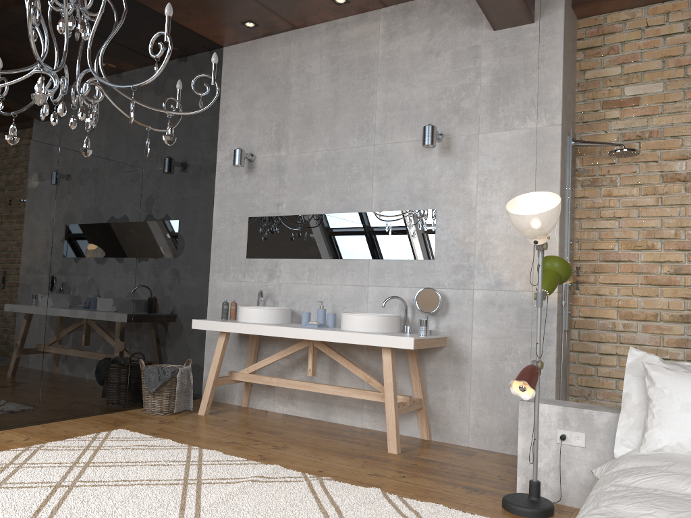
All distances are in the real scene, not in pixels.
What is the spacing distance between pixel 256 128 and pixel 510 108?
7.69 feet

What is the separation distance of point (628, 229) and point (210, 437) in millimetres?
2949

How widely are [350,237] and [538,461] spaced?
7.60ft

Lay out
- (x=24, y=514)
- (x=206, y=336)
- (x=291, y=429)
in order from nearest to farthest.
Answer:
(x=24, y=514) → (x=291, y=429) → (x=206, y=336)

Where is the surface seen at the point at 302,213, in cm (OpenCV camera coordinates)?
(-37, -39, 512)

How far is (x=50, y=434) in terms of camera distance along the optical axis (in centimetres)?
400

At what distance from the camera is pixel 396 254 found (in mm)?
4604

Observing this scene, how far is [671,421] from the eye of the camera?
2.47 meters

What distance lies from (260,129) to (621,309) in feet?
11.5

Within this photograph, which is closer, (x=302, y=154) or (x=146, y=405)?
(x=146, y=405)

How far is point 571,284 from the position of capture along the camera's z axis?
3309 mm

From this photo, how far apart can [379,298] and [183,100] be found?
100 inches

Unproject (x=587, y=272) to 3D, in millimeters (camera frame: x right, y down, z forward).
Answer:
(1322, 72, 3269)

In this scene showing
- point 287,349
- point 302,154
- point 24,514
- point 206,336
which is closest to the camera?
point 24,514

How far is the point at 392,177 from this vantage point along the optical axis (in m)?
4.68

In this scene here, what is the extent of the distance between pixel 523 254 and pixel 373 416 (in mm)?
1678

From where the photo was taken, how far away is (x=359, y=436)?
4342mm

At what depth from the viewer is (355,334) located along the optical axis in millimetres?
4088

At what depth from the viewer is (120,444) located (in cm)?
378

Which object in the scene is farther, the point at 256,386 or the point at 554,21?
the point at 256,386

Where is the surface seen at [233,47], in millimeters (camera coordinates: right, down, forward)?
(-1067, -2021, 5716)

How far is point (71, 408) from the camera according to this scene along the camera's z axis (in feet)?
14.6

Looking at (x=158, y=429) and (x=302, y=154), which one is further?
(x=302, y=154)
